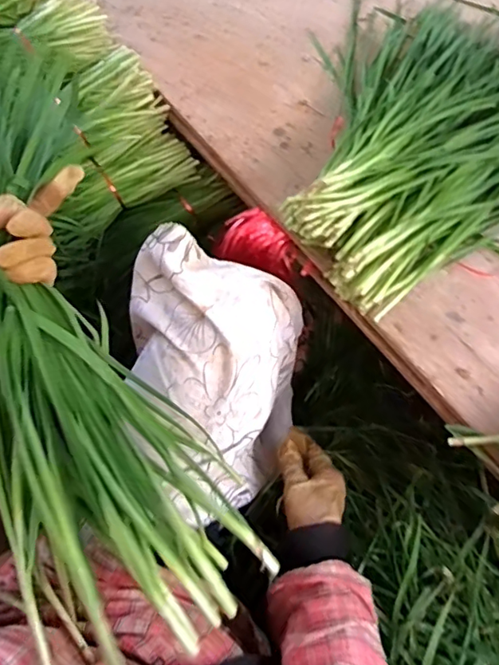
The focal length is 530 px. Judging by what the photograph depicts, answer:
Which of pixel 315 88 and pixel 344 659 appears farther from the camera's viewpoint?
pixel 315 88

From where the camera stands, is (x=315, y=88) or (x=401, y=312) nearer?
(x=401, y=312)

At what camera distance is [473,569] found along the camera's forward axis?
23.77 inches

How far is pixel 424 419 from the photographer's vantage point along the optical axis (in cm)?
75.3

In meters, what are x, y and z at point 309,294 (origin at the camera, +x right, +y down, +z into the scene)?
(0.114, -0.073, 0.995)

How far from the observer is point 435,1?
72.6 cm

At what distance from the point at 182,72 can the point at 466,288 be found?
46.1 centimetres

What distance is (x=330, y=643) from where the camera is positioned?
1.463 feet

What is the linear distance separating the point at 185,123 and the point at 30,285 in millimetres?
378

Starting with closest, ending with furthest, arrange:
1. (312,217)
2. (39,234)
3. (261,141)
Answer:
(39,234) → (312,217) → (261,141)

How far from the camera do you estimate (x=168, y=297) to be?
0.517 meters

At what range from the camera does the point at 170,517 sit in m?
0.375

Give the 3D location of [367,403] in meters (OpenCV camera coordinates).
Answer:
(0.181, 0.106, 0.826)

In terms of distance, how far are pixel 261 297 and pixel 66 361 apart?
20.9cm

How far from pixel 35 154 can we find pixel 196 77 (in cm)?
37.5

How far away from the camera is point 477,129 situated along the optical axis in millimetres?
537

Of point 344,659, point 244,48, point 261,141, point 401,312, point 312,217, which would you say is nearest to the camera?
point 344,659

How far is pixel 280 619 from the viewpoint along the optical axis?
1.613ft

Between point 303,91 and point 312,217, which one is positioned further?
point 303,91

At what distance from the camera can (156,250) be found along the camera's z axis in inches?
20.16

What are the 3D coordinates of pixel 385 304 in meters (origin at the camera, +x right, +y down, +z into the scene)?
(0.140, -0.030, 0.543)

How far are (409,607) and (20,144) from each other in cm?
58.4

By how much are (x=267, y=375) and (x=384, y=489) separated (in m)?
0.263
